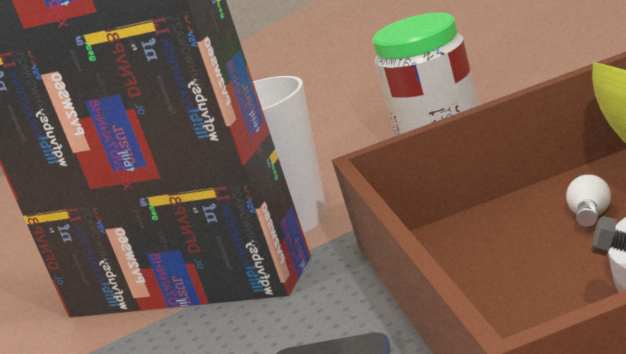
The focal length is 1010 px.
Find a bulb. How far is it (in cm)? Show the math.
Location: (588, 198)
Edges: (570, 209), (609, 188)
Apparent size = sqrt((609 - 570)^2 + (209 - 188)^2) = 44 px
Physical size: about 2.9 cm
Depth = focal length * physical size / apparent size = 1010 * 2.9 / 44 = 66.6 cm
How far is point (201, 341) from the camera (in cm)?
70.7
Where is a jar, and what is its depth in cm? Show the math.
Location: (423, 71)
Edges: (380, 82), (467, 58)
Apparent size = sqrt((467 - 380)^2 + (82 - 58)^2) = 90 px
Physical size: about 7.5 cm
Depth = focal length * physical size / apparent size = 1010 * 7.5 / 90 = 84.2 cm
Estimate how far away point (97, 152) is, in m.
0.719
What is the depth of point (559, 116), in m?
0.758
